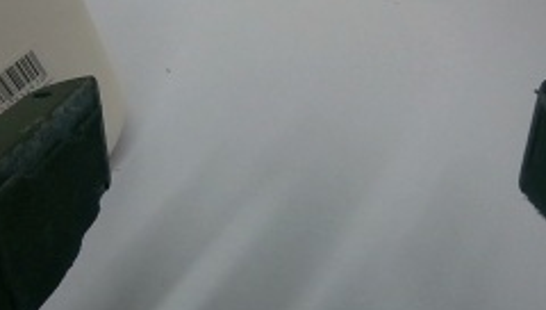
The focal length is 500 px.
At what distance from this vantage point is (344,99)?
0.19 m

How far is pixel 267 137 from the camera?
0.606 feet

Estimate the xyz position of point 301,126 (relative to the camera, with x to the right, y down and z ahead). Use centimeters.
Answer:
(1.1, -1.1, 18.6)

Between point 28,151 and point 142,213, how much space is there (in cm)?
9.9

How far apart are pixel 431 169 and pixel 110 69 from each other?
0.12 meters

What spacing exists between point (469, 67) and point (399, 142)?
0.160 feet

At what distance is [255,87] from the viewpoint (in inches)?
8.00

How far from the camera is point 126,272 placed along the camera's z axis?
157 millimetres

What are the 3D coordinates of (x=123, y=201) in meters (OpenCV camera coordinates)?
(-0.052, 0.016, 0.175)

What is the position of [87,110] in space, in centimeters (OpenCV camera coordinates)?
(-3.4, -0.8, 9.2)

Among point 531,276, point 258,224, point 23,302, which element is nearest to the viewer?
point 23,302

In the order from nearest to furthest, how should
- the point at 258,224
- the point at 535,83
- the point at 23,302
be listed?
the point at 23,302 → the point at 258,224 → the point at 535,83

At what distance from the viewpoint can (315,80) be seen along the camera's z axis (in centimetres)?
20.1

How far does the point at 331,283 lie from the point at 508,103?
0.312ft

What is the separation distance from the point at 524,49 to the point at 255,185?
0.12m

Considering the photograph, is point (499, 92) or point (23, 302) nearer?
point (23, 302)

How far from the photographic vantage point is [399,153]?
6.75 inches

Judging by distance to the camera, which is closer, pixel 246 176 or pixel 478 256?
pixel 478 256

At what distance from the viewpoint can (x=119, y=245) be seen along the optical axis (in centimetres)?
16.4

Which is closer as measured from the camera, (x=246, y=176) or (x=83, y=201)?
(x=83, y=201)

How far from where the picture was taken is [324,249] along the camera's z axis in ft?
0.50

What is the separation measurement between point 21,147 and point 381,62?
6.19 inches

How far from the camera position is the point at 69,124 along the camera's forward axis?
0.09 m
